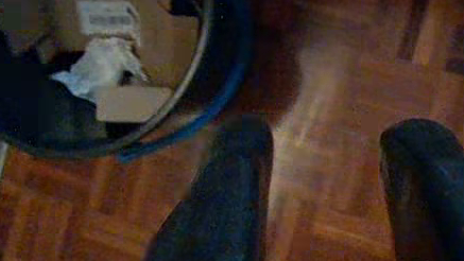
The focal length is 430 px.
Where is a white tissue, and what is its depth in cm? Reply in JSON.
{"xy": [107, 58], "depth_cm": 52.7}
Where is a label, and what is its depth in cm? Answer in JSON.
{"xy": [105, 18], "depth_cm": 50.9}
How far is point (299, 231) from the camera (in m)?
0.636
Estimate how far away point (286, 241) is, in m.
0.639
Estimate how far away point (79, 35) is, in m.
0.514
